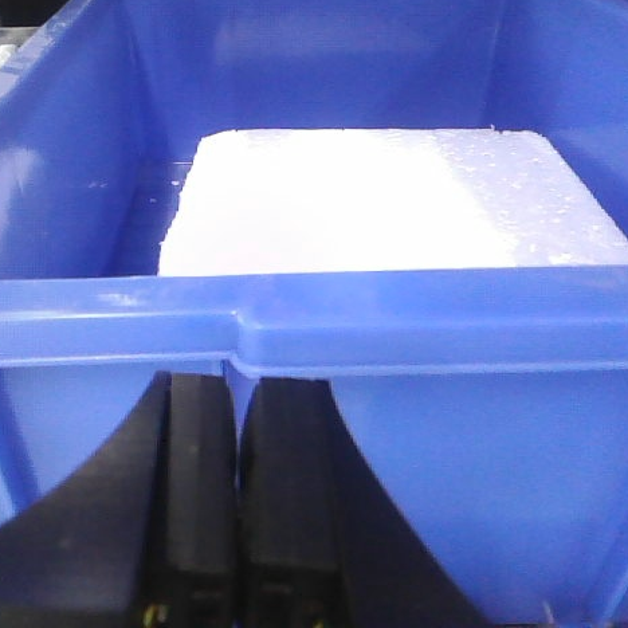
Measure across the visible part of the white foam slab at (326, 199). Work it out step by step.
Actual size ≈ 24.5 cm
Edge pixels: (178, 204), (590, 192)
Size in the image = √((590 - 178)² + (204 - 192)²) = 412 px
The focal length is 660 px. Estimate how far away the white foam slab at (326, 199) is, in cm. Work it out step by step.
Distance from the camera = focal length × actual size / size in the image = 660 × 24.5 / 412 = 39.2 cm
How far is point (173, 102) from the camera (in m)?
0.590
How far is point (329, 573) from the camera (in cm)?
7.2
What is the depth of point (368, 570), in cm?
7.1
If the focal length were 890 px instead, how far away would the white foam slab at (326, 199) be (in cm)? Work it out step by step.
Distance from the camera = focal length × actual size / size in the image = 890 × 24.5 / 412 = 52.9 cm
